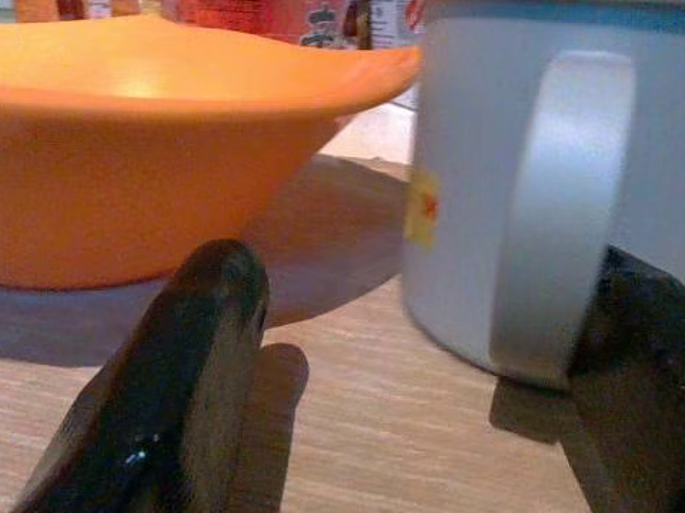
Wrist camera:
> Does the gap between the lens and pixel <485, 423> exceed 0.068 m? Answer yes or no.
Yes
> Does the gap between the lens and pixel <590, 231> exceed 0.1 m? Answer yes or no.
No
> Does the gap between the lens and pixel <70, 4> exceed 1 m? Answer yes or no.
No
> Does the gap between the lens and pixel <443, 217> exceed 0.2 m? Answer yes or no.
No
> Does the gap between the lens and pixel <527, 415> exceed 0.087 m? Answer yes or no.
Yes
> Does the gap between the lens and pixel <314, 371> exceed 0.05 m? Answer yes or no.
Yes
